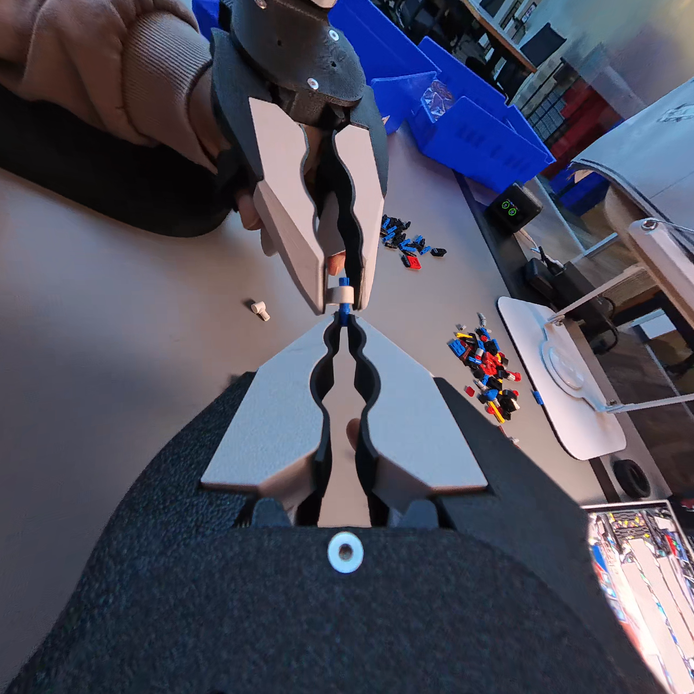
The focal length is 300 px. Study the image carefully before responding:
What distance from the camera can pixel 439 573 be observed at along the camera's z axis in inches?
1.86

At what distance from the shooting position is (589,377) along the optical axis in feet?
1.43

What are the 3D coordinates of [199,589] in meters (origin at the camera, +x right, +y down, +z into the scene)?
(-0.022, 0.037, 0.046)

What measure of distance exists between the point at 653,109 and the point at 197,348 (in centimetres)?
53.9

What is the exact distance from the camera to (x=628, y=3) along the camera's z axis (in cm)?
331.9

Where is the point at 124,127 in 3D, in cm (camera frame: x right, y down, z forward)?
(-15.7, -15.4, 20.8)

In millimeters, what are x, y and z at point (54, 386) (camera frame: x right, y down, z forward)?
(-150, 20, 153)

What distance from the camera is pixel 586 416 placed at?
382 mm

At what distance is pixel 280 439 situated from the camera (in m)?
0.07

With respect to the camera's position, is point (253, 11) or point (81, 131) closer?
point (253, 11)

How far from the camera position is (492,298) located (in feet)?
1.38

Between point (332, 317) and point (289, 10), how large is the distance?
0.528ft

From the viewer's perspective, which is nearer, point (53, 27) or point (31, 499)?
point (31, 499)

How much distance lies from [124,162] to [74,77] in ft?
0.16

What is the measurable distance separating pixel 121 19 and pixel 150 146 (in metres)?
0.07

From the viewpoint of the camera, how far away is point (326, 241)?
0.19 meters

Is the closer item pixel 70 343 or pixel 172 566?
pixel 172 566

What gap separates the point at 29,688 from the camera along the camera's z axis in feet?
0.13

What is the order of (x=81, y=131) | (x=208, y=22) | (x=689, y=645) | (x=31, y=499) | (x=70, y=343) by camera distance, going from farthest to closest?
(x=208, y=22), (x=689, y=645), (x=81, y=131), (x=70, y=343), (x=31, y=499)

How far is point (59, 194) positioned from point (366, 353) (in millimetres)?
245

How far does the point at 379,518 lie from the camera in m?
0.20

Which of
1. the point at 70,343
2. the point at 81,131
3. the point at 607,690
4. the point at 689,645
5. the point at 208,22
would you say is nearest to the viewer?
the point at 607,690

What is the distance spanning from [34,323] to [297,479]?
0.19m
